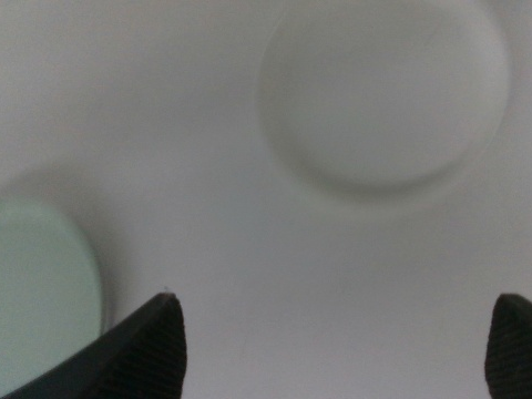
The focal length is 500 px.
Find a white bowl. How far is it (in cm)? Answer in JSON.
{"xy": [384, 94], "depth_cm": 39.0}
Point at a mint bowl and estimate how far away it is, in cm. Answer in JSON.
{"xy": [20, 289], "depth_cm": 43.4}
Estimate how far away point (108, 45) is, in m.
0.469
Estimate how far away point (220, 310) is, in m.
0.387
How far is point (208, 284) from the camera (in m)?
0.394
